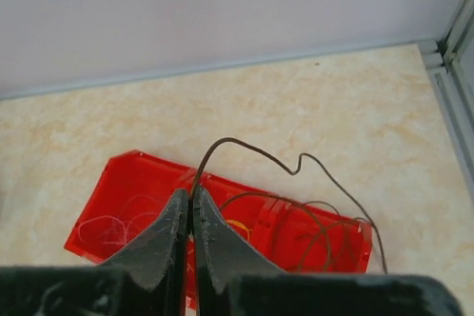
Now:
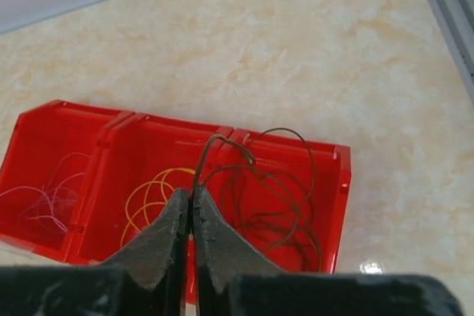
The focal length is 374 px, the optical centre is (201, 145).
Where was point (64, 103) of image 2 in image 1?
[140, 153]
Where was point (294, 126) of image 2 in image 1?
[328, 201]
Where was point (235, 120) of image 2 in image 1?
[280, 189]
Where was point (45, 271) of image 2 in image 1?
on the gripper
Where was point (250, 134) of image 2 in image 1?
[293, 203]
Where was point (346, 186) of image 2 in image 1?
[367, 254]
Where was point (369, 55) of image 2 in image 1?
[393, 153]
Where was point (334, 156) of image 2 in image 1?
[359, 230]
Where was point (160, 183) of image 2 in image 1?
hidden
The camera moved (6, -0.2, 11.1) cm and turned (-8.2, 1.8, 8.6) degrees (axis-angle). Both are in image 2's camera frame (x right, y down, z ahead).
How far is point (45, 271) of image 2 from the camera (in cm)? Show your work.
In image 1: it moves with the camera, so can't triangulate
Depth by eye ≈ 3.4 cm
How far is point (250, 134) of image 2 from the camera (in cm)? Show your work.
In image 1: (293, 203)
Lens distortion: small
With the camera's turn undone = (293, 203) rotated by (8.2, -1.8, -8.6) degrees = (283, 136)
Parallax in x = 283 − 250 = 33 px
Pixels from centre = 283 − 201 = 82 px
Depth = (focal length × move right − pixels from centre × move ahead) / parallax = (374 × 6 − 82 × 11.1) / 33 = (2244 − 910.2) / 33 = 1333.8 / 33 = 40.4 cm
